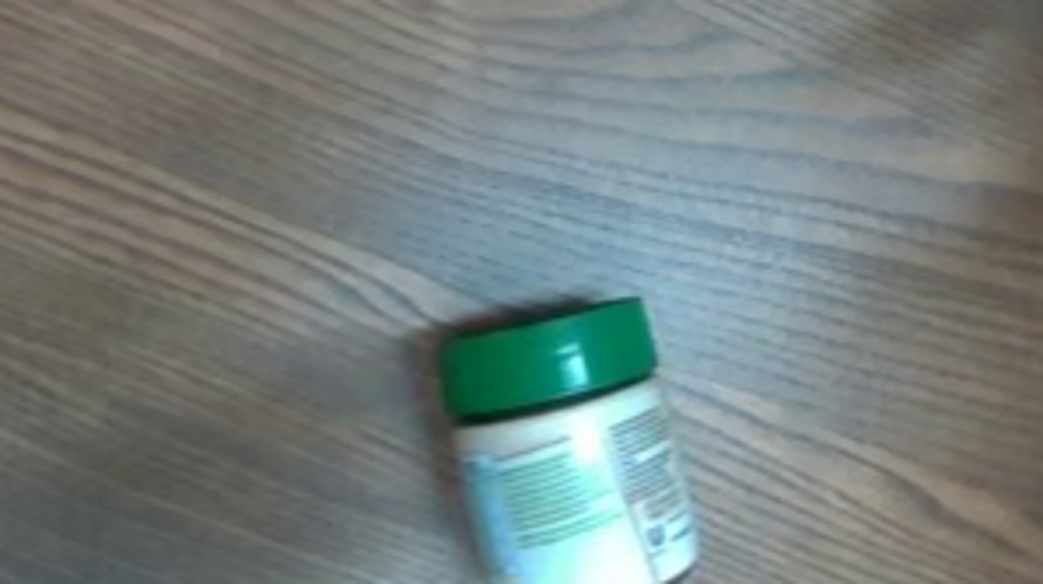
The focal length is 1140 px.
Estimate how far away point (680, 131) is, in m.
0.405
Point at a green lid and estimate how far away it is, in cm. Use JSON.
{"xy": [530, 365], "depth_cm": 32.8}
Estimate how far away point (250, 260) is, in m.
0.374
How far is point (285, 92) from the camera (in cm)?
38.0
